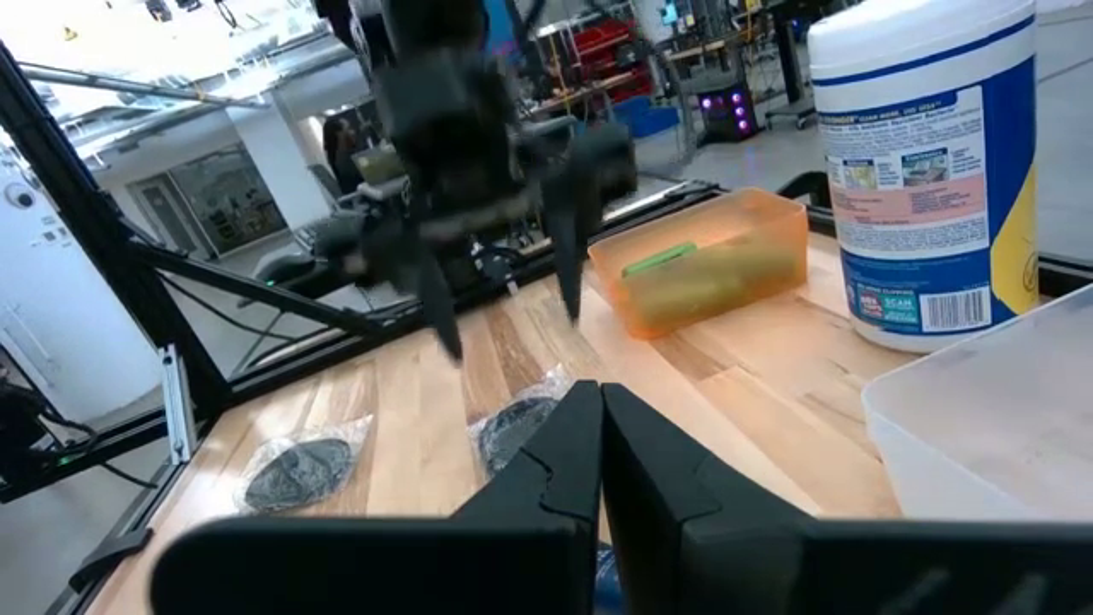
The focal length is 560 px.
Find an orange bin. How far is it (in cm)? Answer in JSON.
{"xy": [714, 257], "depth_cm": 47.5}
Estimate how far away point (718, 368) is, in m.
0.425
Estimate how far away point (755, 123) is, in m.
4.007
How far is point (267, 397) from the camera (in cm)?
72.6
